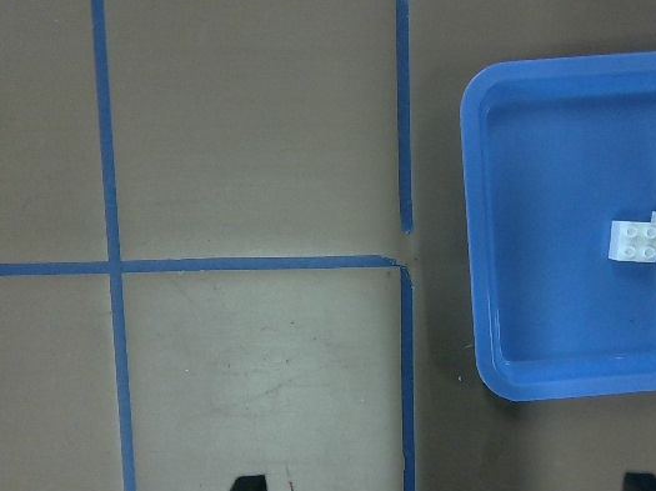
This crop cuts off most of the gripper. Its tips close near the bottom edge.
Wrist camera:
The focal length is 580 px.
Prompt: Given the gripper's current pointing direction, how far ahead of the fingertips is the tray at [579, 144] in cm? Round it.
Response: 33 cm

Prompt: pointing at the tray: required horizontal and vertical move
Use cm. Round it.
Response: 13 cm to the right, 13 cm up

